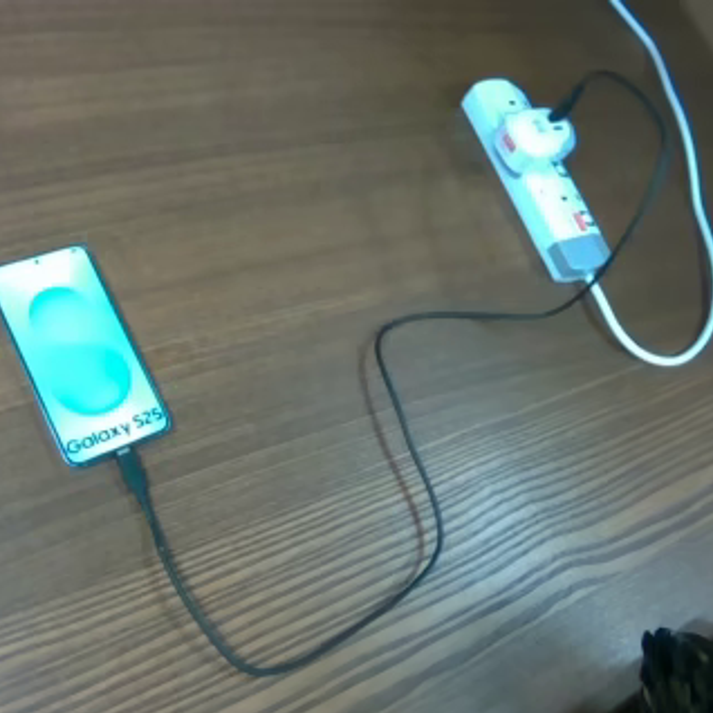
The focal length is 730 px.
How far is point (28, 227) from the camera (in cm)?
49.7
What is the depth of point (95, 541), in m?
0.442
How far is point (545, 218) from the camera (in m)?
0.643
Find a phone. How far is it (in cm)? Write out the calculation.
Location: (93, 389)
Edges: (34, 259), (121, 446)
Apparent span = √((121 − 34)² + (446 − 259)²) = 206 px
Real span ≈ 14.0 cm
Distance = focal length × real span / apparent span = 730 × 14.0 / 206 = 49.6 cm
